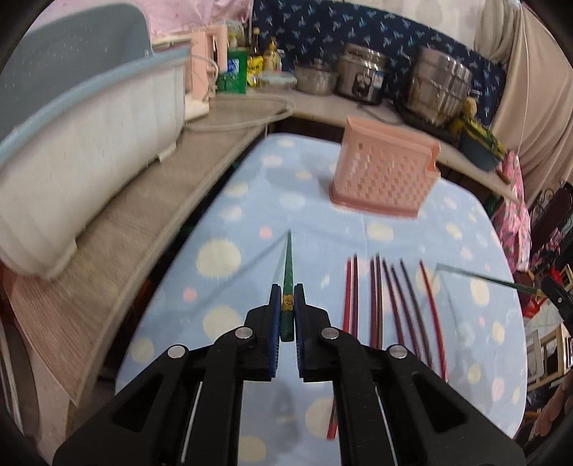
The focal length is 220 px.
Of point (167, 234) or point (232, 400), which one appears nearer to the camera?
point (232, 400)

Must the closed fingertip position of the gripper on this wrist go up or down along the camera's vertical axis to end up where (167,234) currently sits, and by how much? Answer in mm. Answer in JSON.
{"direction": "up", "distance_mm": 32}

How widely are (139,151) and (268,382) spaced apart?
332 millimetres

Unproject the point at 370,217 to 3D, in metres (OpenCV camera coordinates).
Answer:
(0.147, -0.026, 0.369)

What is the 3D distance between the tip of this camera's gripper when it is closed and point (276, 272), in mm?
155

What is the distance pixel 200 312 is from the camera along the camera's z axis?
0.236 m

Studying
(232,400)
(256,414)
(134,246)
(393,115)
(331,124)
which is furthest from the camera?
(393,115)

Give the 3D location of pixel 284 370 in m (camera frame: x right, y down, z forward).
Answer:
(-0.003, 0.148, 0.203)

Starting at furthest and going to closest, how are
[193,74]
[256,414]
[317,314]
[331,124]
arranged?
1. [331,124]
2. [193,74]
3. [256,414]
4. [317,314]

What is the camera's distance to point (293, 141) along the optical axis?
53.3 centimetres

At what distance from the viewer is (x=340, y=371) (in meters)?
0.054

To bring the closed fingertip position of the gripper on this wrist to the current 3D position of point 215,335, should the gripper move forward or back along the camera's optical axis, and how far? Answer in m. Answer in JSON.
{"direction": "forward", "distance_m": 0.090}

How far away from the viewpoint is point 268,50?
776 mm

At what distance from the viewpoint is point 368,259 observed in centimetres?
30.9

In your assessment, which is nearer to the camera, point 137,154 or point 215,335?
point 215,335

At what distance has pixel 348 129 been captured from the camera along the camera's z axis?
293 millimetres

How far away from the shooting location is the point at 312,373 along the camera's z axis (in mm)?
60

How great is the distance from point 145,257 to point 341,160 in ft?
1.029

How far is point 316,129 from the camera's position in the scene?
25.19 inches

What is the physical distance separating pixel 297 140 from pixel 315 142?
0.159 ft

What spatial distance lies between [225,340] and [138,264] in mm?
188

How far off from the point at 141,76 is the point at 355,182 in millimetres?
350

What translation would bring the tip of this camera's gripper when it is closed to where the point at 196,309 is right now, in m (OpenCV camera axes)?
(-0.109, 0.058, 0.107)

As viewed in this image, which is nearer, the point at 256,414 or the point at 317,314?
the point at 317,314

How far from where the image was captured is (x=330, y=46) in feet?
2.710

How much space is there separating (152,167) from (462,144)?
41.99 inches

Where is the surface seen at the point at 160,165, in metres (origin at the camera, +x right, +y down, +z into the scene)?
(-0.212, -0.113, 0.314)
